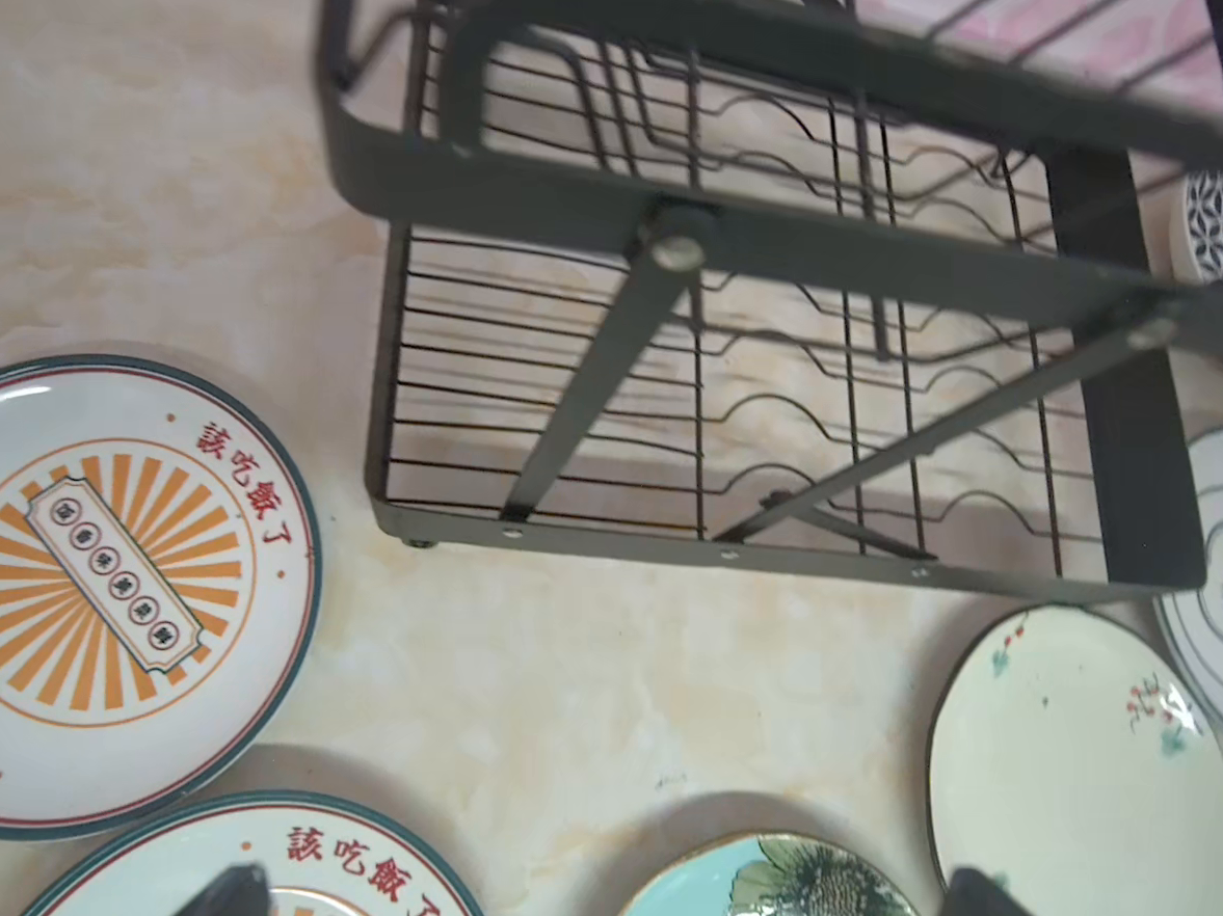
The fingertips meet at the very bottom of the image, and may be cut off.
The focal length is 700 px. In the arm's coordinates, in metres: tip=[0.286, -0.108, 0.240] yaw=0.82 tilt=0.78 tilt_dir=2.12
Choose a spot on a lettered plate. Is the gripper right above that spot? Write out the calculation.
Lettered plate: pixel (56, 586)
Spot straight below the gripper: (461, 778)
Error right in the picture ≈ -0.167 m
Error up in the picture ≈ 0.072 m
Picture right, in the arm's axes = (cos(yaw), sin(yaw)) = (cos(0.82), sin(0.82)) = (0.682, 0.731)
Picture up, in the arm's axes = (-sin(yaw), cos(yaw)) = (-0.731, 0.682)
Move = error right · picture right + error up · picture up = -0.167 · (0.682, 0.731) + 0.072 · (-0.731, 0.682) = (-0.167, -0.073) m
New position = tip + move = (0.286, -0.108) + (-0.167, -0.073) = (0.119, -0.181) m
Distance to move = √((-0.167)² + (-0.073)²) = 0.182 m
Lined up (within 0.02 m)? 0.182 ≥ 0.02, so no
